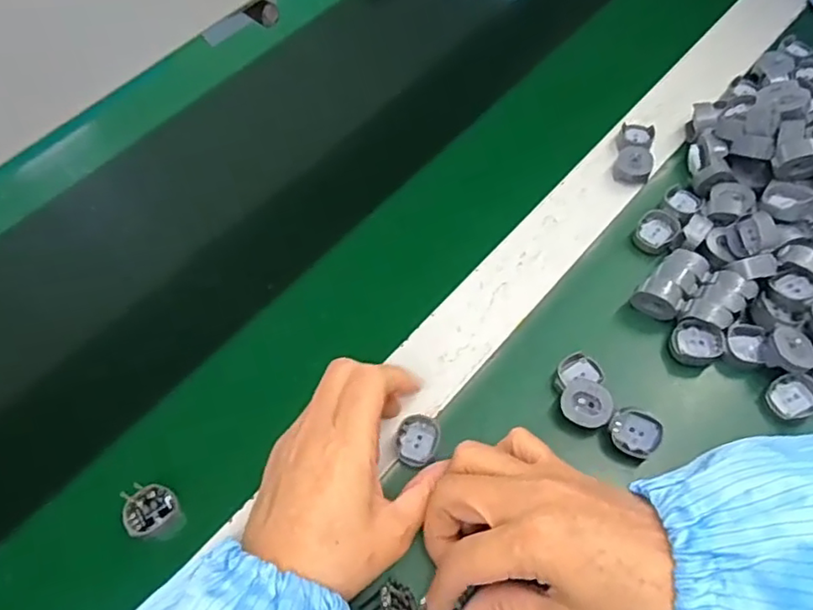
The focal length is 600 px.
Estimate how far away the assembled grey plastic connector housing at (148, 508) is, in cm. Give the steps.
Edge pixels: (121, 515), (183, 515)
True size ≈ 3.6 cm
Size in the image = 183 - 121 = 62 px
Depth = focal length × true size / size in the image = 600 × 3.6 / 62 = 34.8 cm
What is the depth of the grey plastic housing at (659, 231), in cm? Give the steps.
Edge pixels: (669, 212), (641, 251)
True size ≈ 3.3 cm
Size in the image = √((669 - 641)² + (251 - 212)²) = 48 px
Depth = focal length × true size / size in the image = 600 × 3.3 / 48 = 41.2 cm
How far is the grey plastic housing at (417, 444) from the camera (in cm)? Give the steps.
Edge pixels: (417, 414), (417, 468)
True size ≈ 3.2 cm
Size in the image = 468 - 414 = 54 px
Depth = focal length × true size / size in the image = 600 × 3.2 / 54 = 35.6 cm
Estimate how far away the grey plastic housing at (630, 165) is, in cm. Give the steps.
Edge pixels: (612, 165), (653, 165)
True size ≈ 3.0 cm
Size in the image = 653 - 612 = 41 px
Depth = focal length × true size / size in the image = 600 × 3.0 / 41 = 43.9 cm
